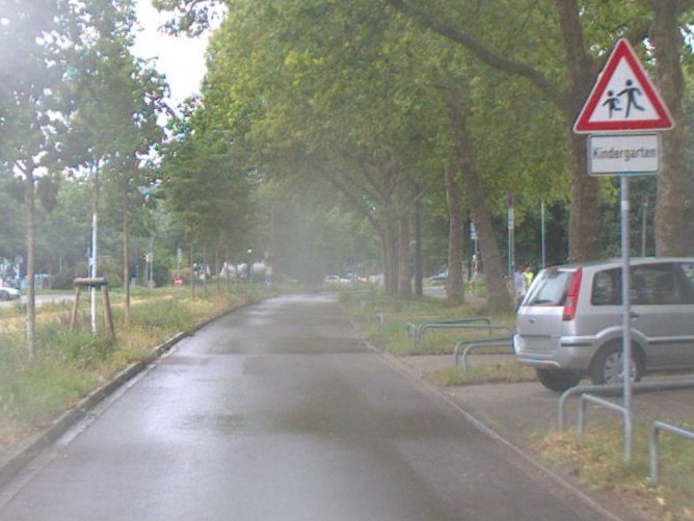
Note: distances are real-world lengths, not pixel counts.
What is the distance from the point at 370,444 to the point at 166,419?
3.55 metres

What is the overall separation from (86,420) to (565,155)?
20.4 feet

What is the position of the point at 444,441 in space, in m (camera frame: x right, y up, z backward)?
(0.89, -1.60, -15.57)

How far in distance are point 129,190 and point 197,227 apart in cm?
2133

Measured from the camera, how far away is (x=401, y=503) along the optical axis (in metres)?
11.5

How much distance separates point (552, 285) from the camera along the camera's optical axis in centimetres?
1420

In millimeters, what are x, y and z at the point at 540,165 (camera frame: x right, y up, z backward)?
(1622, 751, -14134)

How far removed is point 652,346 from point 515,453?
552 centimetres

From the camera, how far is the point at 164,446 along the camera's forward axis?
14.7 m

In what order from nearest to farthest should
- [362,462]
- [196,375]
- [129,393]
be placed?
[362,462], [129,393], [196,375]

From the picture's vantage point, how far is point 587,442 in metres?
14.4

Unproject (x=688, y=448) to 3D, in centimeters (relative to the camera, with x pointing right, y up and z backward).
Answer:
(269, -142, -1334)

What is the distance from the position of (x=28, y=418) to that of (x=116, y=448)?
0.94 meters

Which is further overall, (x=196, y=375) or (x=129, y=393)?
(x=196, y=375)

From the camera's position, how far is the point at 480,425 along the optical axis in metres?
17.3

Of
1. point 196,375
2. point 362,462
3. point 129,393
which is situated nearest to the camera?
point 362,462

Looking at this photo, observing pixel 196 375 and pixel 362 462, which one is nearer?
pixel 362 462

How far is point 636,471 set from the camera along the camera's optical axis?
12.6m

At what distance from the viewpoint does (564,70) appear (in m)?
14.1

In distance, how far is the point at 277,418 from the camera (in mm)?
17731

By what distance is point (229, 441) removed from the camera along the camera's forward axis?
15.5m

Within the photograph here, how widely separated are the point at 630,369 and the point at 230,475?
7.92 metres
